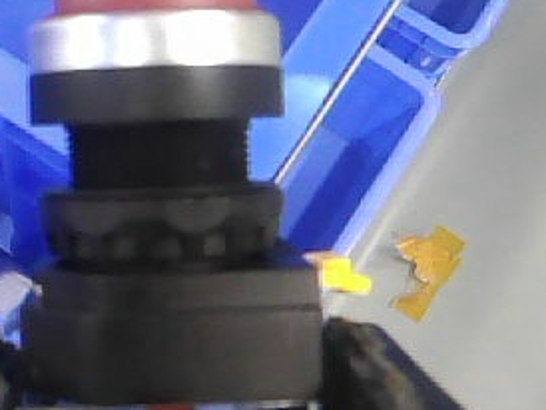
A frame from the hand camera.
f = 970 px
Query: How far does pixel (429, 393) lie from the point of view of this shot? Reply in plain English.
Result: The estimated depth of pixel (429, 393) from the camera is 103 mm.
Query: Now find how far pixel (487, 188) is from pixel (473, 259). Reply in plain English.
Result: A straight line from pixel (473, 259) to pixel (487, 188) would be 107 mm long.
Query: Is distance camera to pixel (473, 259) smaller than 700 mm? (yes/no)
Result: No.
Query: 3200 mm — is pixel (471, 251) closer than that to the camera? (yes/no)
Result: Yes.
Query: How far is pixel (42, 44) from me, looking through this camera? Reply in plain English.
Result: The camera sees pixel (42, 44) at a depth of 104 mm.
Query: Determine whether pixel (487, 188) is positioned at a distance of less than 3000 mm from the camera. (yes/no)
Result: Yes.
